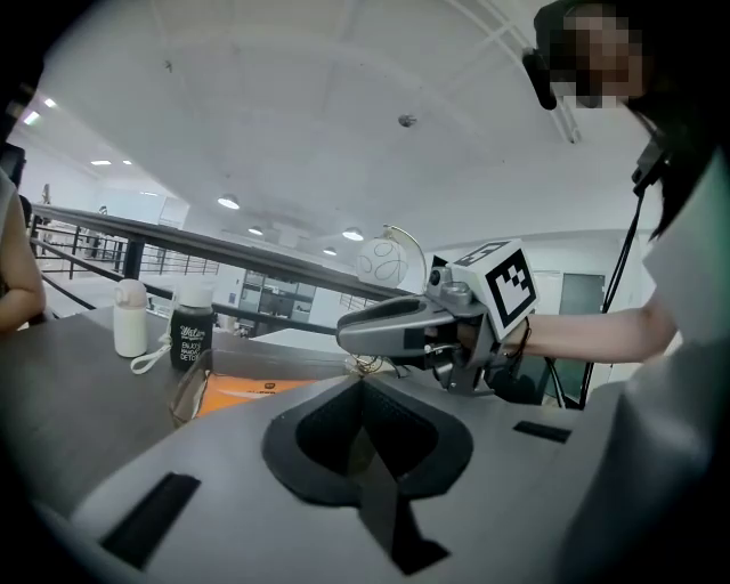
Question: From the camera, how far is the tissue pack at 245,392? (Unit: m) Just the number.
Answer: 0.150

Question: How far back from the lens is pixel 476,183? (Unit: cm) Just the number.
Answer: 230.2

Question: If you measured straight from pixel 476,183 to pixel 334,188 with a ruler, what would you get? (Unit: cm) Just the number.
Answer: 293.5

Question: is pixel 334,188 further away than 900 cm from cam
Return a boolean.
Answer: False

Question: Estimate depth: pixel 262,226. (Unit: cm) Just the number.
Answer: 519.1

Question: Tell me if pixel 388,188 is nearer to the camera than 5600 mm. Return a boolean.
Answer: True

